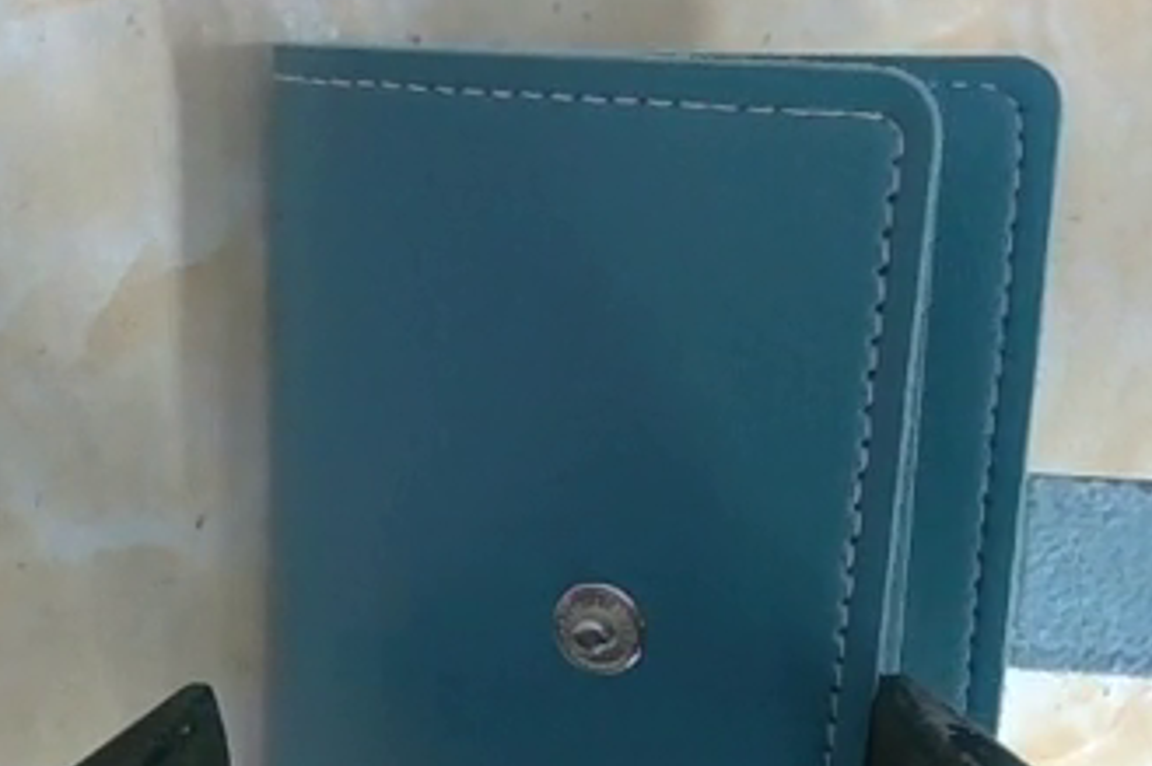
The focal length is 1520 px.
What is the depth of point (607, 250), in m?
0.134
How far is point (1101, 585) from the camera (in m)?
0.152
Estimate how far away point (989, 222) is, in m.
0.139
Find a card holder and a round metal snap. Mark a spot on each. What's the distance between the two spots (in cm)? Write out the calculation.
Card holder: pixel (660, 274), depth ≈ 13.3 cm
Round metal snap: pixel (600, 624), depth ≈ 14.2 cm
Offset across the image ≈ 3.2 cm
Depth offset = 14.2 − 13.3 = 0.9 cm
Total distance = √(offset across the image² + depth offset²) = √(3.2² + 0.9²) = 3.3 cm
